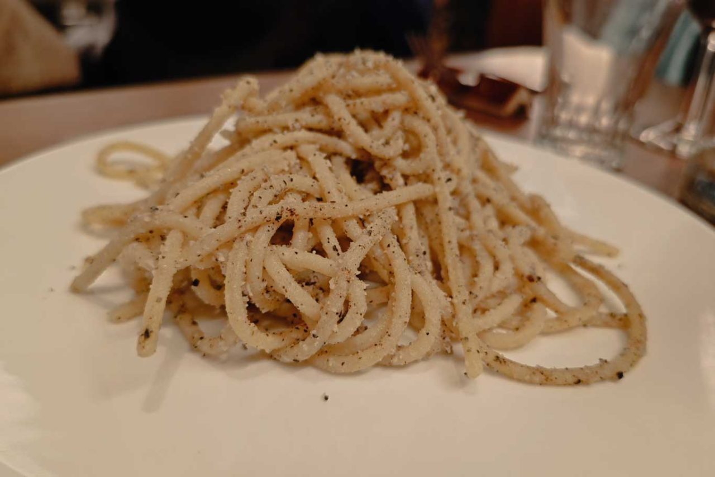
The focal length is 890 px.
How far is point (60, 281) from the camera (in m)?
0.261
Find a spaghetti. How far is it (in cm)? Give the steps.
Location: (351, 232)
Endpoints: (85, 211), (630, 292)
Apparent span = √((630 - 85)² + (292 - 211)²) = 551 px
Real span ≈ 16.5 cm
Depth = focal length × real span / apparent span = 890 × 16.5 / 551 = 26.7 cm
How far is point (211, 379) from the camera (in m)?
0.233
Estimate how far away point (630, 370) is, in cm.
24.7
